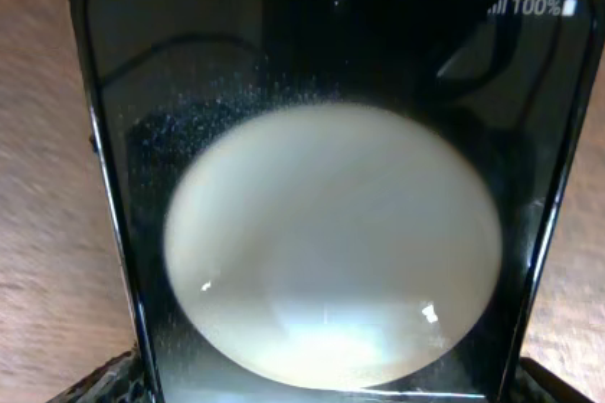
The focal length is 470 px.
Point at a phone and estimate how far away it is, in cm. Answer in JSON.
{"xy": [453, 41], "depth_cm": 6.3}
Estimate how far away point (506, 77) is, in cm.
6.5
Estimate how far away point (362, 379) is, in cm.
8.4
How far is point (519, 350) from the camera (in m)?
0.09
